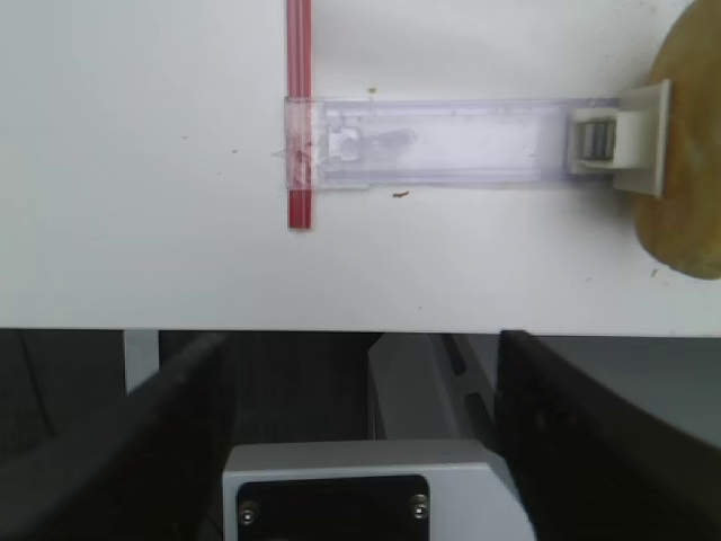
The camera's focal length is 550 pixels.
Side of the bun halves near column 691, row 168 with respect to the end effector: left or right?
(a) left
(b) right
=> (b)
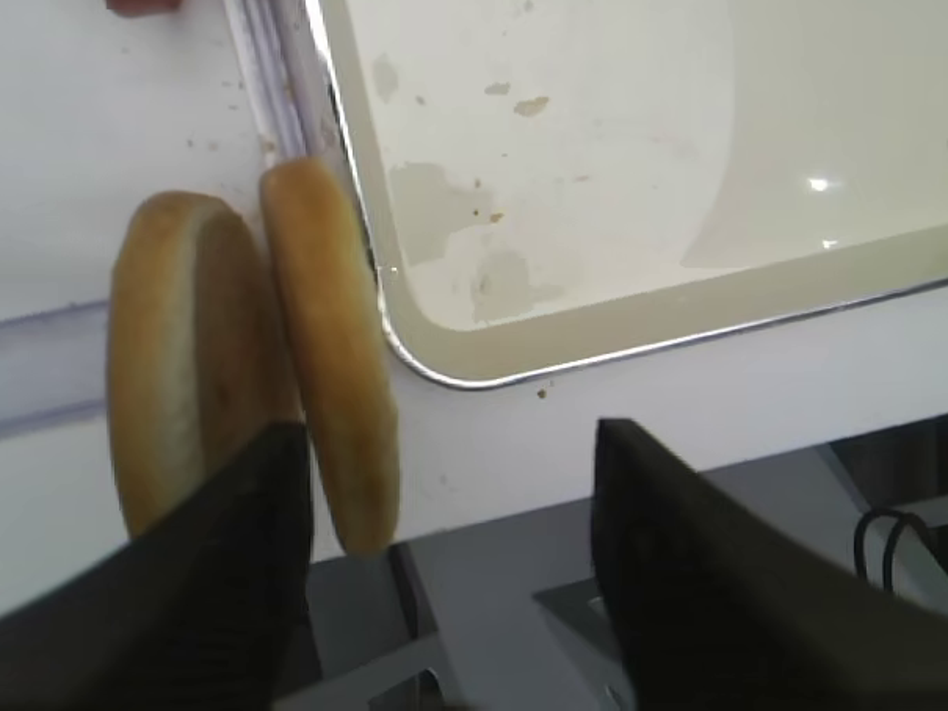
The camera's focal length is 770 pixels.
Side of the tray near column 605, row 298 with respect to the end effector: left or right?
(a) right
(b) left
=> (a)
